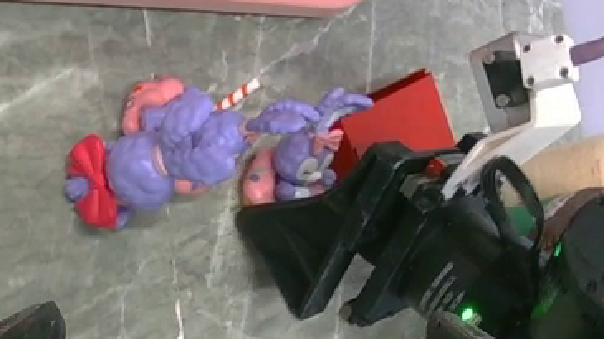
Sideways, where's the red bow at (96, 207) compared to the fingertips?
Approximately 7.4cm to the left.
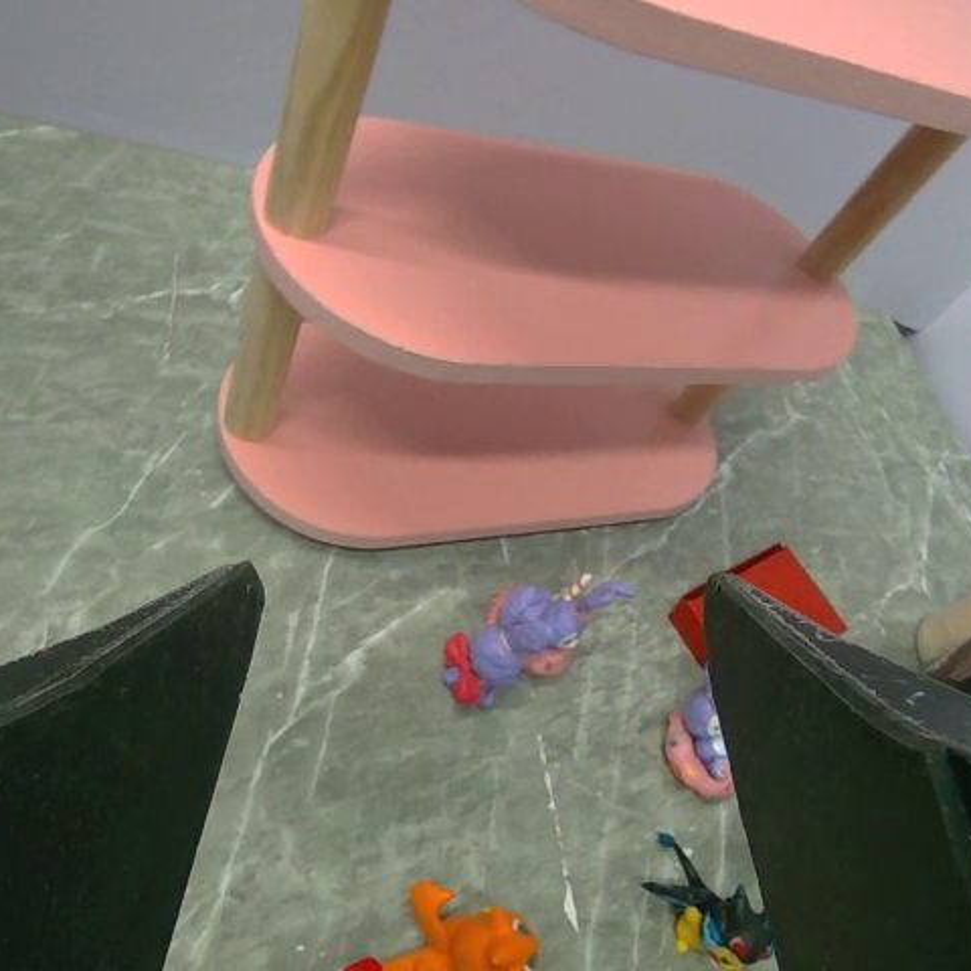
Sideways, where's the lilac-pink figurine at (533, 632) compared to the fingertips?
Approximately 1.8cm to the right.
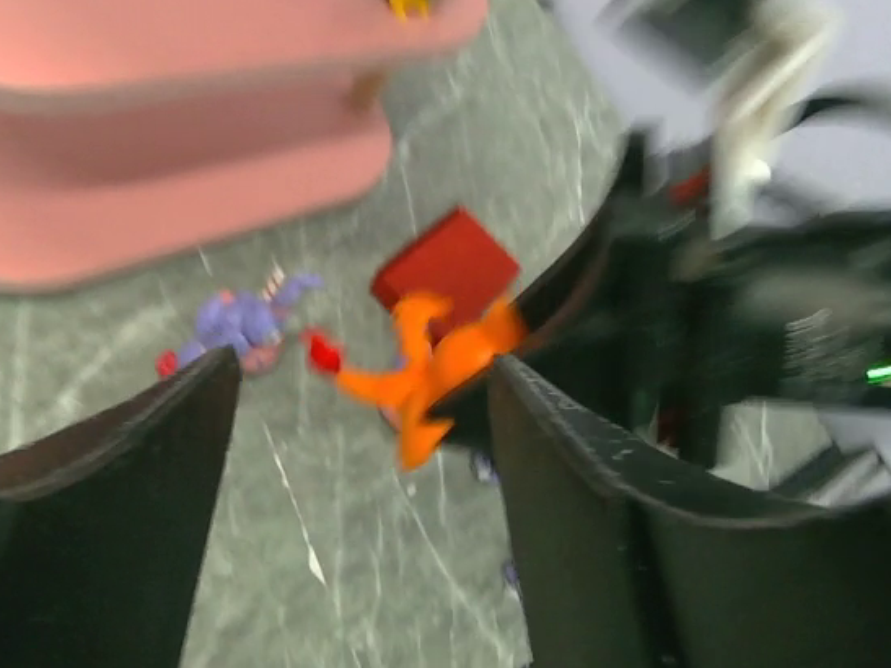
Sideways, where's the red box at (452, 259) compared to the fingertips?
Approximately 5.8cm to the right.
